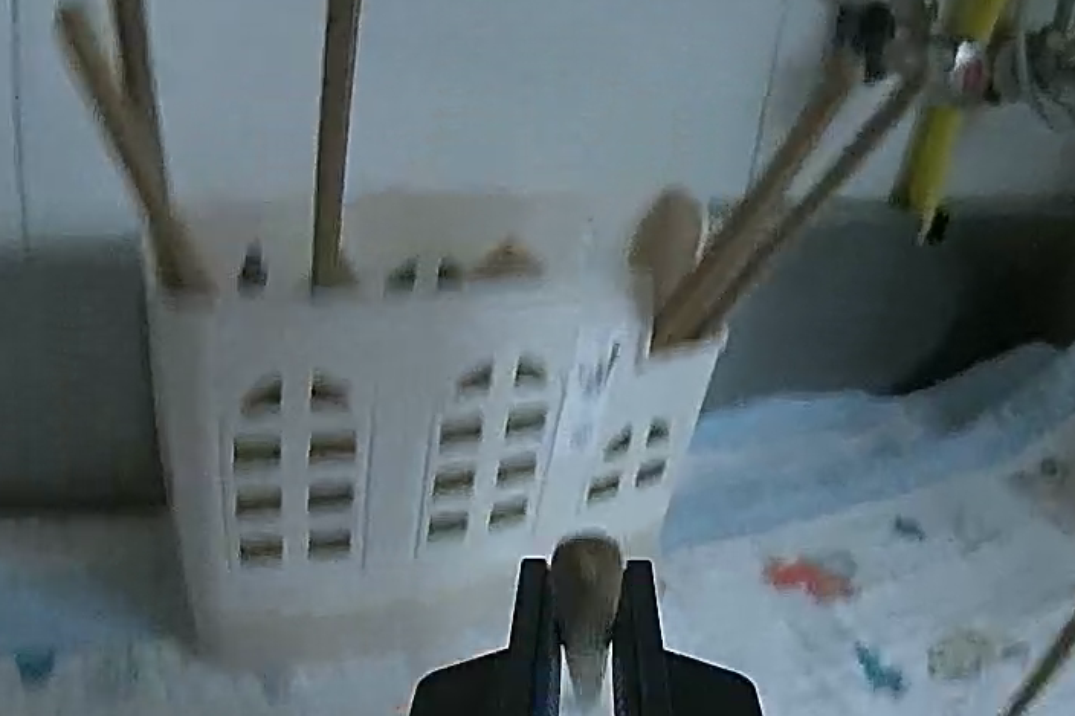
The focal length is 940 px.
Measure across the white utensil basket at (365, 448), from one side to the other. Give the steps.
Physical size ~ 14.7 cm
Edges: (428, 197), (453, 621)
Size in the image = sqrt((453 - 428)**2 + (621 - 197)**2) = 425 px
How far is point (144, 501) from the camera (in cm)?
34.4
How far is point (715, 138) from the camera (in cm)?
43.6
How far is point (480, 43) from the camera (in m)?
0.357
